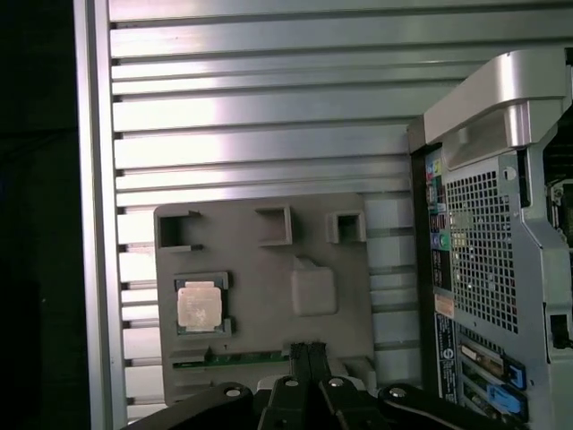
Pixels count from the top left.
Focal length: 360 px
Prompt: Give me the direct distance from the point at (507, 313) to the point at (314, 326).
A: 0.824 m
B: 0.181 m
C: 1.760 m
D: 0.386 m
Response: B

Prompt: Camera-wise, the point at (507, 313) or the point at (269, 23), which is closer?
A: the point at (269, 23)
B: the point at (507, 313)
Response: B

Prompt: Need depth of the point at (113, 347) from the camera.
A: 0.368 m
B: 0.736 m
C: 0.520 m
Response: A

Prompt: For my depth test, please say which of the point at (440, 232) and the point at (534, 62) is the farther object.
A: the point at (534, 62)
B: the point at (440, 232)
Response: B

Prompt: Depth-wise, the point at (314, 326) or the point at (217, 387): which comes first?
A: the point at (314, 326)
B: the point at (217, 387)
Response: B

Prompt: Could you tell me how far apart the point at (440, 232) and the point at (113, 347) really are?
A: 0.202 m
B: 0.350 m
Response: B

Prompt: Give an estimate of the distance between the point at (269, 23) and the point at (534, 62).
A: 0.545 m
B: 0.265 m
Response: B

